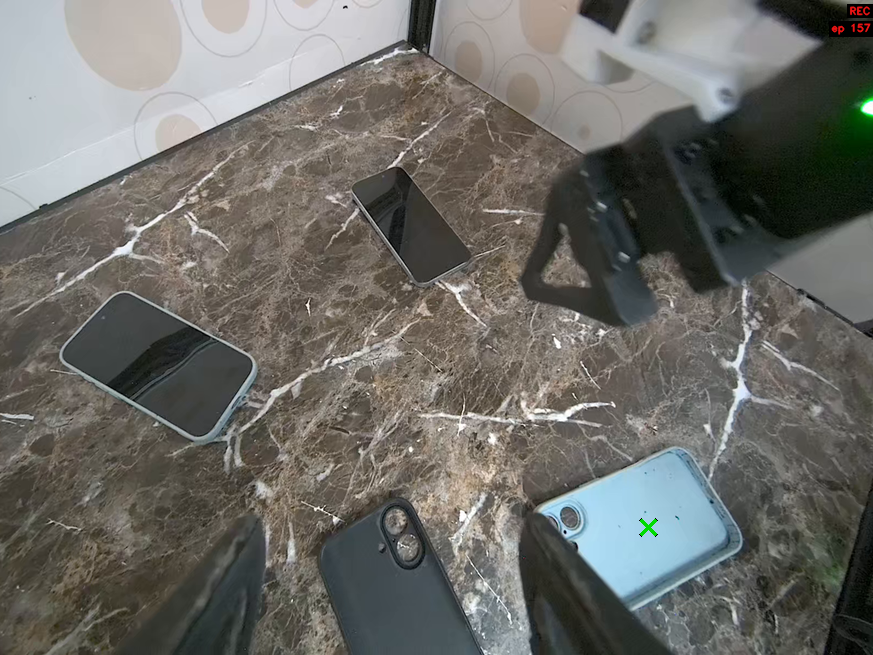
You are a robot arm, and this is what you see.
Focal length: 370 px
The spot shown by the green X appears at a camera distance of 28 cm.
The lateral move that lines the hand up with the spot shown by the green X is 20 cm to the right.
